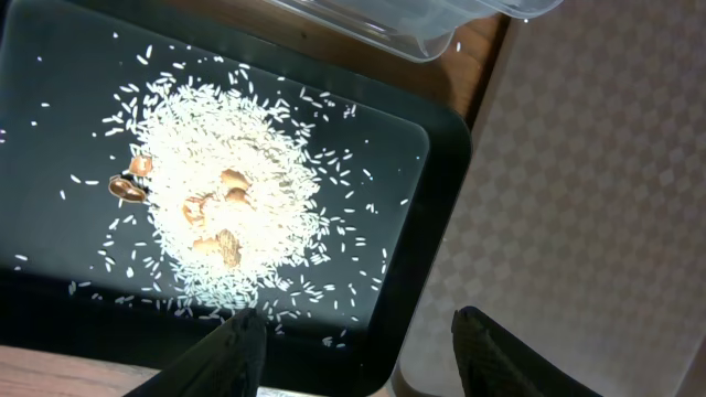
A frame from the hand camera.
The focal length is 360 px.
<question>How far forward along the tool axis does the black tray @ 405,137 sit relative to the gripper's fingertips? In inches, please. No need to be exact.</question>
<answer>roughly 6 inches</answer>
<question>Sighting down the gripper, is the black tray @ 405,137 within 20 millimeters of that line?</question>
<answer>no</answer>
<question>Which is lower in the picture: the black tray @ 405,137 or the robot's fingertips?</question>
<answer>the robot's fingertips</answer>
